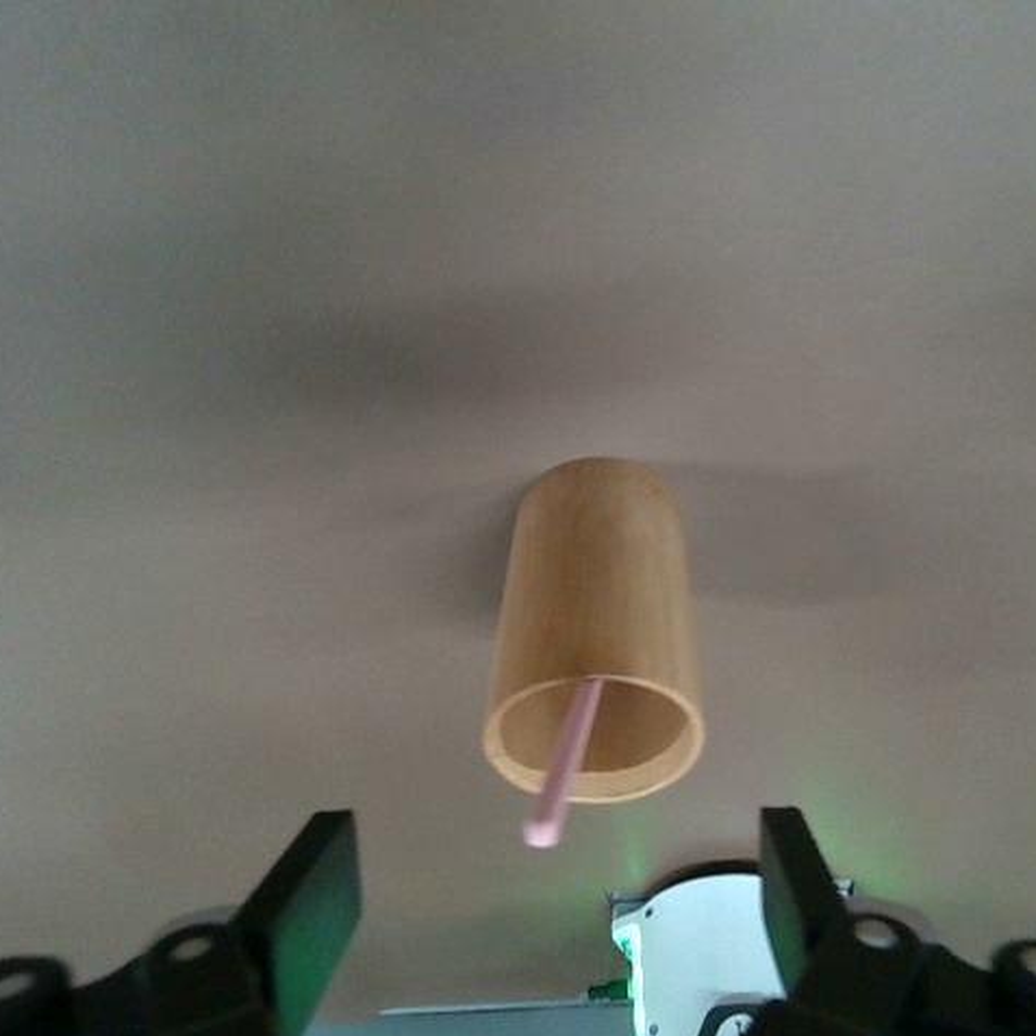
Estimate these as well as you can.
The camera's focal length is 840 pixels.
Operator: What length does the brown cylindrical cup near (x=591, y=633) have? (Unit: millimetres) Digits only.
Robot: 149
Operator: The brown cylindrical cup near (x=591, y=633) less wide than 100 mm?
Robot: yes
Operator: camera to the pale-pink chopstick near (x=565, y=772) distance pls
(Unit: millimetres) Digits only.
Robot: 248
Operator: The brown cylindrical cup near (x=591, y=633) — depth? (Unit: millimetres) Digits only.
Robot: 302
